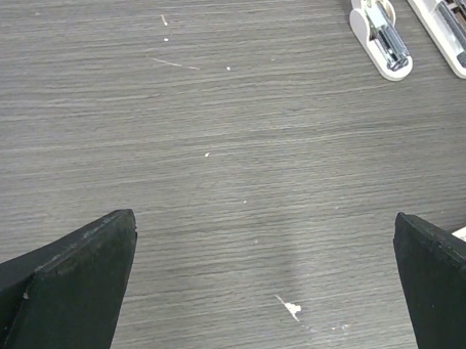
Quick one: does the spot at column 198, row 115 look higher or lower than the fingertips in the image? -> higher
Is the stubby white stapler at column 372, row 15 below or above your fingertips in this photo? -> above
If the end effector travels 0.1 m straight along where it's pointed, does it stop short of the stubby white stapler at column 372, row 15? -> yep
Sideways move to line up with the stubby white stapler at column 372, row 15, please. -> 8.3 cm to the right
